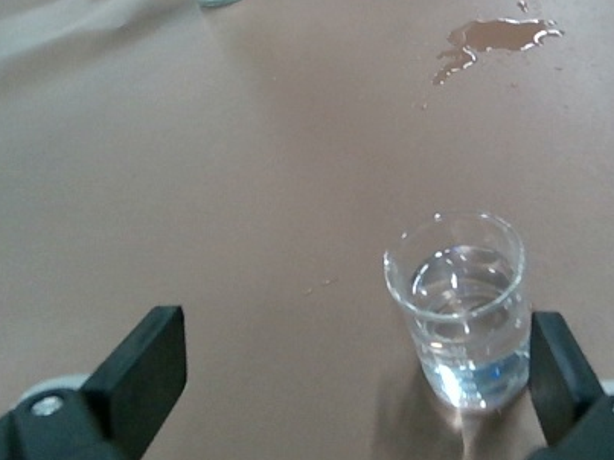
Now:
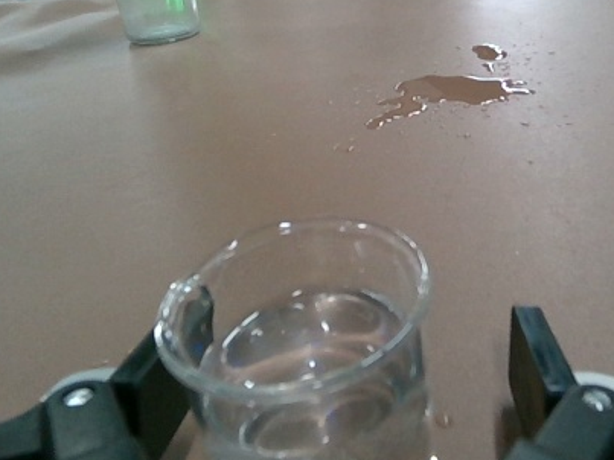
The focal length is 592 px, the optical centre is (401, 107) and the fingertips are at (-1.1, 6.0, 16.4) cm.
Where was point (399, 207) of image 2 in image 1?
[473, 158]
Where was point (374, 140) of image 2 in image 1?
[441, 96]
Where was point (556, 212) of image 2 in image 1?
[591, 155]
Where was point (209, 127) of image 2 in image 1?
[306, 94]
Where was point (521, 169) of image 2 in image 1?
[560, 115]
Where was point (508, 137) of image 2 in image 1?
[546, 83]
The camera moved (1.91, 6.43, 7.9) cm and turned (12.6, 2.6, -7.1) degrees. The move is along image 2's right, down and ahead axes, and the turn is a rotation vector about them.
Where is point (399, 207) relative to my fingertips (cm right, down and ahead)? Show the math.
Same point in image 1: (473, 158)
Lens distortion: small
Corrected for the turn = (473, 158) rotated by (-12.6, -2.6, 7.1) degrees = (433, 300)
Parallax in y = 300 - 207 = 93 px
Pixels from centre = 300 - 107 = 193 px
Depth = (focal length * move down - pixels from centre * move ahead) / parallax = (592 * 6.43 - 193 * 7.9) / 93 = (3806.56 - 1524.7) / 93 = 2281.86 / 93 = 24.5 cm
Right of the camera = (x - centre x) * depth / focal length = (399 - 401) * 24.5 / 592 = -0.1 cm
Down from the camera = (y - centre y) * depth / focal length = (207 - 107) * 24.5 / 592 = 4.1 cm
From the fingertips = (right, down, depth) - fingertips = (-0.1, 4.1, 24.5) - (-1.1, 6.0, 16.4) = (1.0, -1.9, 8.1) cm
Is that point where the fingertips would close? no
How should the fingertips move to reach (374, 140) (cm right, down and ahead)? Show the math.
Same point in image 1: (441, 96)
Lens distortion: small
Corrected for the turn = (441, 96) rotated by (-12.6, -2.6, 7.1) degrees = (407, 231)
Parallax in y = 231 - 140 = 91 px
Pixels from centre = 231 - 107 = 124 px
Depth = (focal length * move down - pixels from centre * move ahead) / parallax = (592 * 6.43 - 124 * 7.9) / 91 = (3806.56 - 979.6) / 91 = 2826.96 / 91 = 31.1 cm
Right of the camera = (x - centre x) * depth / focal length = (374 - 401) * 31.1 / 592 = -1.4 cm
Down from the camera = (y - centre y) * depth / focal length = (140 - 107) * 31.1 / 592 = 1.7 cm
From the fingertips = (right, down, depth) - fingertips = (-1.4, 1.7, 31.1) - (-1.1, 6.0, 16.4) = (-0.3, -4.3, 14.7) cm
Is that point where the fingertips would close? no
